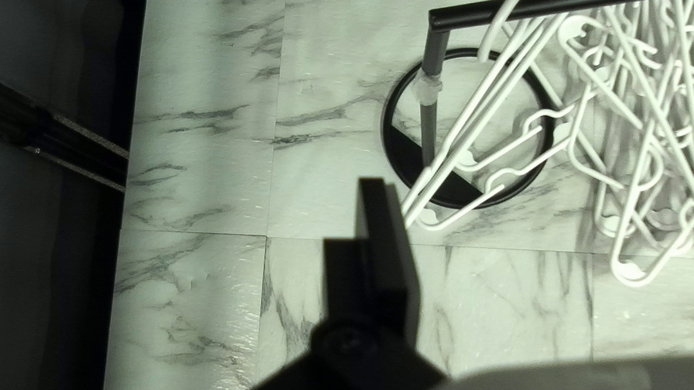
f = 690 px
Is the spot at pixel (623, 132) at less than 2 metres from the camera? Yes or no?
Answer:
yes
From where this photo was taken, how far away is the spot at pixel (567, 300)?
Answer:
0.653 metres
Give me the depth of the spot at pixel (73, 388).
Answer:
0.816 metres
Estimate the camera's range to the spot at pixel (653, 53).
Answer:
0.671 metres
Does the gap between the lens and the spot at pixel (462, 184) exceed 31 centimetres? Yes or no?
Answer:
yes
